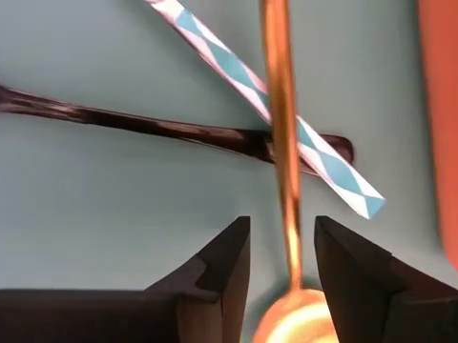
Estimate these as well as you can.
### If this photo were flipped left-to-right, would the dark spoon at (126, 120) appear to the right or left of the striped straw at (260, 90)?
Right

### To back away from the dark spoon at (126, 120), should the gripper move toward the right or left side of the image?
Right

